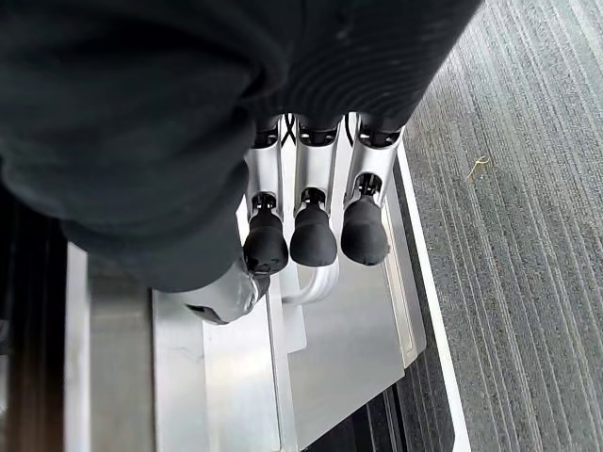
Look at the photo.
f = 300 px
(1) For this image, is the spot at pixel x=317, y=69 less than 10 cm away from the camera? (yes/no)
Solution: yes
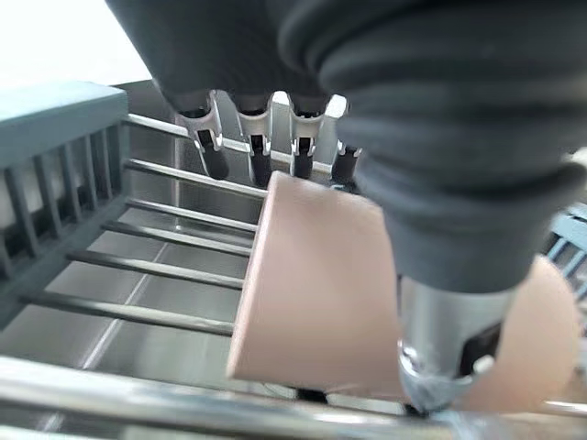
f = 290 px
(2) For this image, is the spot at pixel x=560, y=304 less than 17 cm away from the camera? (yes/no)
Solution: yes
